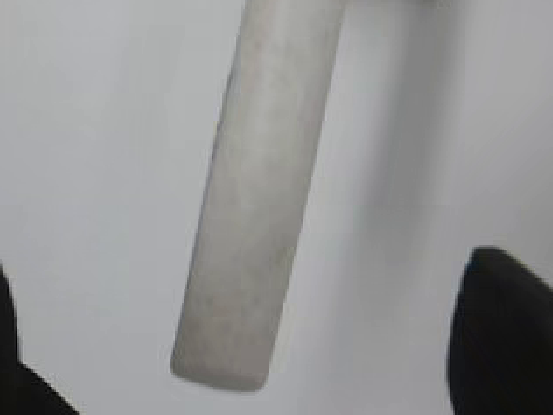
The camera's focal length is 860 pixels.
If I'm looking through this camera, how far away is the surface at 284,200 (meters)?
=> 0.15m
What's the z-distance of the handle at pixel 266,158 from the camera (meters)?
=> 0.15m
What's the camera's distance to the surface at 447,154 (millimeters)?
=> 291mm
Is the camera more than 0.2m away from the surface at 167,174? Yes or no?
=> yes
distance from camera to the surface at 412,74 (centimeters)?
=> 28cm
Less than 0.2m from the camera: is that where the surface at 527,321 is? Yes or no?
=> yes
